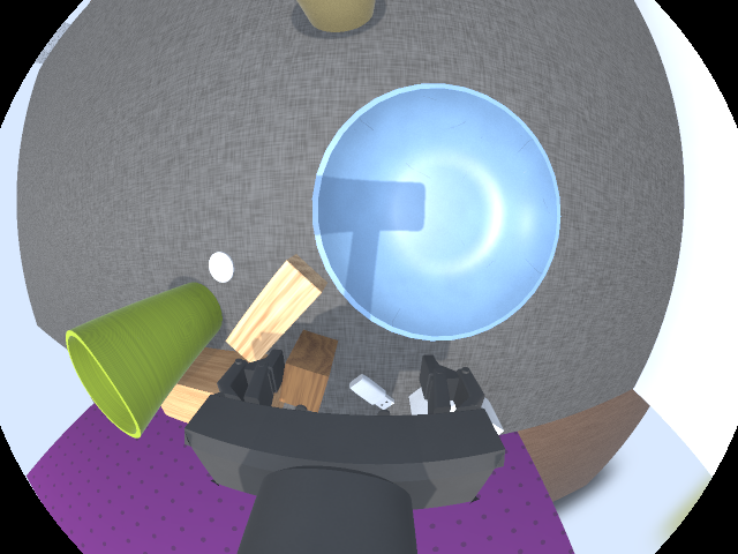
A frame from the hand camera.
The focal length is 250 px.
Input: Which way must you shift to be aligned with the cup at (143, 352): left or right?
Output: From what I can see, left.
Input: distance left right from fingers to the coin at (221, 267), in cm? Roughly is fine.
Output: My estimate is 9 centimeters left.
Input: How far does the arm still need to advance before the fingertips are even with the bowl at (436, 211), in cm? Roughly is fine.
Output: Still 2 centimeters.
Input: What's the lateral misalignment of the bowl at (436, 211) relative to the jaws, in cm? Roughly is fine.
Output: 5 centimeters right, approximately.
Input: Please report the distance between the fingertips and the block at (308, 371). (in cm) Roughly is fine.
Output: Estimated at 3 centimeters.
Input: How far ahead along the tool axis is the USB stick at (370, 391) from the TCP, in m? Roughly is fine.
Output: The USB stick at (370, 391) is 0.02 meters ahead.
